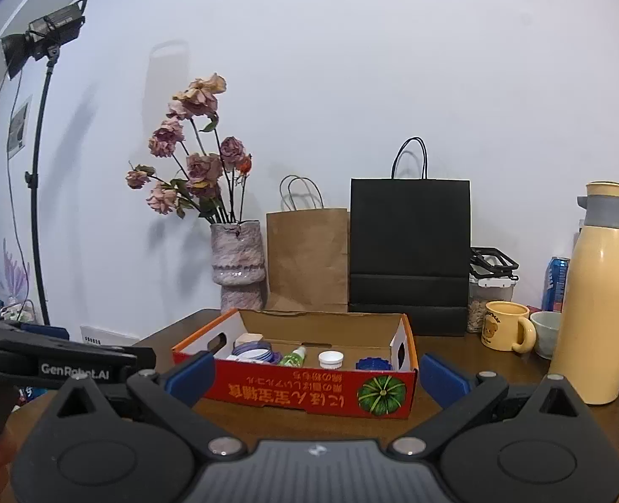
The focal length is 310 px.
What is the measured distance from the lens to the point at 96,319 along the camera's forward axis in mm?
1066

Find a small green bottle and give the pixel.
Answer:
[294, 357]

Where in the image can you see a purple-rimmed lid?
(252, 350)

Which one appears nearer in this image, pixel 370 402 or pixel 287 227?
pixel 370 402

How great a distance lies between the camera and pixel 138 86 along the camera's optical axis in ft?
2.935

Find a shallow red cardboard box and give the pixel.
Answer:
(301, 391)

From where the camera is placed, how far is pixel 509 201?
25.29 inches

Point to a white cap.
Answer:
(332,359)

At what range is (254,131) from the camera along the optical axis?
2.616ft

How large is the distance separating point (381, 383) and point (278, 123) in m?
0.681

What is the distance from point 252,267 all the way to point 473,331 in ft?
1.720

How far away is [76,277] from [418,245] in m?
1.323

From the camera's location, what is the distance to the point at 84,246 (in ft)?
3.416

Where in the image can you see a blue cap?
(375, 364)

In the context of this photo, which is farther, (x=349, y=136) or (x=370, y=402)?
(x=349, y=136)

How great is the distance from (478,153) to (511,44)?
371 mm

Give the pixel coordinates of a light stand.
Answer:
[33,178]

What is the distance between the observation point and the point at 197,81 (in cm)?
49.0

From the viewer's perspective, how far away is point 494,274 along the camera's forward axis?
1.866ft

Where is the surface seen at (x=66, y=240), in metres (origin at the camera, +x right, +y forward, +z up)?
(-1.073, 1.079, 0.076)

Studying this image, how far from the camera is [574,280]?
1.062 feet

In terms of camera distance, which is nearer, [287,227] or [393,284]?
[393,284]

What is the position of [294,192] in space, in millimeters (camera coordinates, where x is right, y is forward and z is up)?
(-39, 784, 149)
